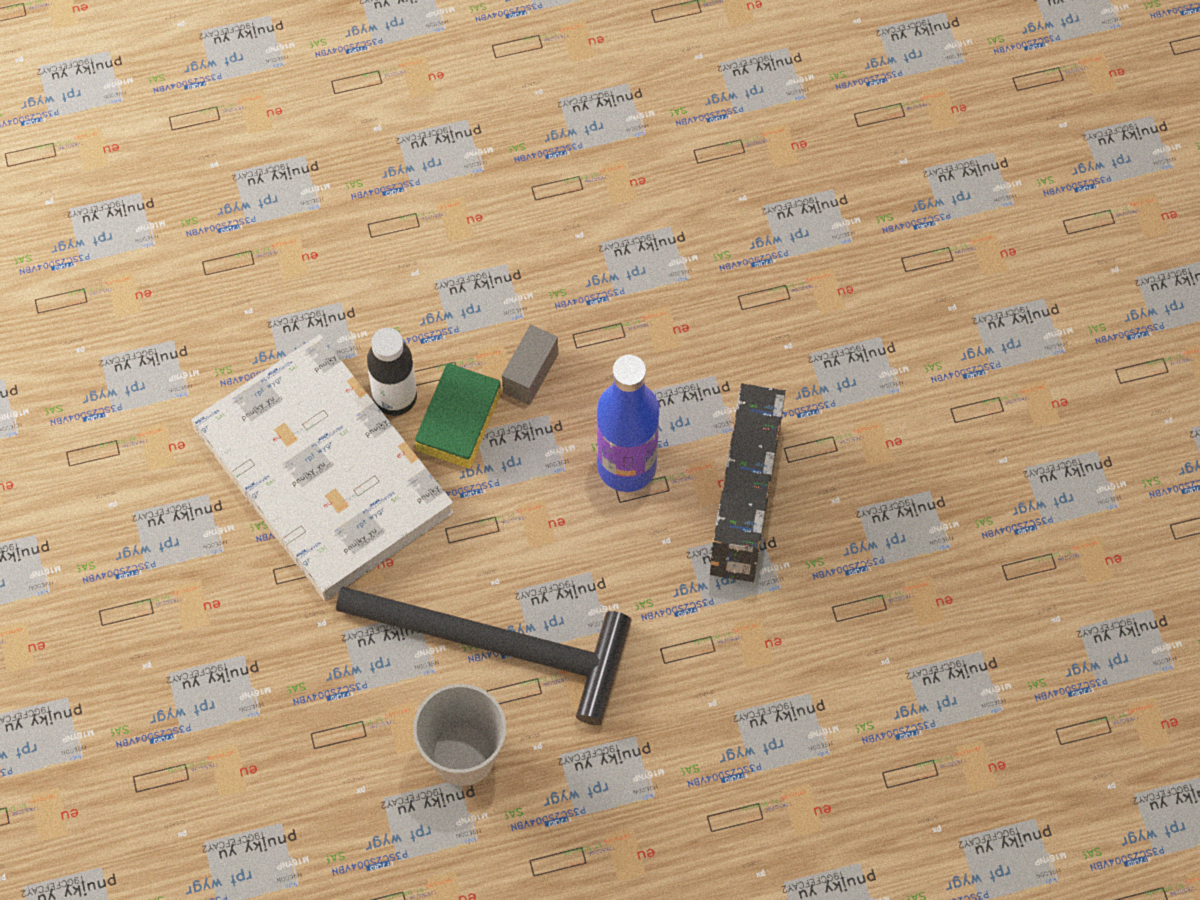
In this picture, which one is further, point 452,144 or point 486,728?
point 452,144

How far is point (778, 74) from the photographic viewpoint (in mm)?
3280

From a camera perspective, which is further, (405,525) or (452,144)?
(452,144)

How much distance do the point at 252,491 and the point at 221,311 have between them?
21.7cm

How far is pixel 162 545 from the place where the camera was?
10.077 ft

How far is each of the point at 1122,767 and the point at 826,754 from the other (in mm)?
285

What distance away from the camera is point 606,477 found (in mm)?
3081

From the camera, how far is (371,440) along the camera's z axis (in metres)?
3.086

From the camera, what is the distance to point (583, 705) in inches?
117.42

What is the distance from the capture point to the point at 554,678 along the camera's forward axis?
118.83 inches

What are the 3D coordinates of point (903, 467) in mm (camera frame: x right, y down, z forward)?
(305, 18, 3105)

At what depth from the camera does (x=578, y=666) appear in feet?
9.840

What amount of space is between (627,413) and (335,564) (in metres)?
0.334

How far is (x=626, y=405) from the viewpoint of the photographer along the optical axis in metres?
2.931

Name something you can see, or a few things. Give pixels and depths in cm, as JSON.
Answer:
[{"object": "hammer", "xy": [509, 643], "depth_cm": 300.6}, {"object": "block", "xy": [530, 364], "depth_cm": 310.1}]

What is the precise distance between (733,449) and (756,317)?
210mm

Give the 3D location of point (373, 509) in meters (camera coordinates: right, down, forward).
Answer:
(-0.224, 0.059, 3.057)
